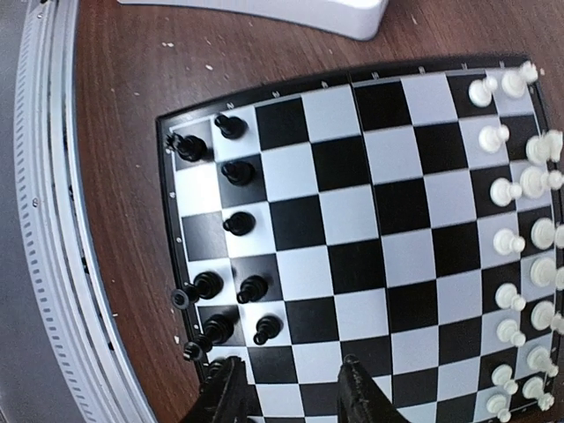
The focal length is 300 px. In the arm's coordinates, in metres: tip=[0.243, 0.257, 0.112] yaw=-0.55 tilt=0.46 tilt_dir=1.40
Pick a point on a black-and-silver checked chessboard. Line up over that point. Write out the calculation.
Black-and-silver checked chessboard: at (373, 209)
Where the gripper would land: (316, 298)
Offset right in the image ≈ 0.035 m
Offset up in the image ≈ 0.054 m
Image right, in the arm's axes = (cos(yaw), sin(yaw)) = (cos(-0.55), sin(-0.55)) = (0.853, -0.523)
Image up, in the arm's axes = (-sin(yaw), cos(yaw)) = (0.523, 0.853)
Move = offset right × image right + offset up × image up = 0.035 × (0.853, -0.523) + 0.054 × (0.523, 0.853) = (0.058, 0.028) m
Target = tip + move = (0.243, 0.257) + (0.058, 0.028) = (0.301, 0.285) m
Length of the move = √(0.058² + 0.028²) = 0.064 m
Already lined up (within 0.02 m)? 0.064 ≥ 0.02, so no
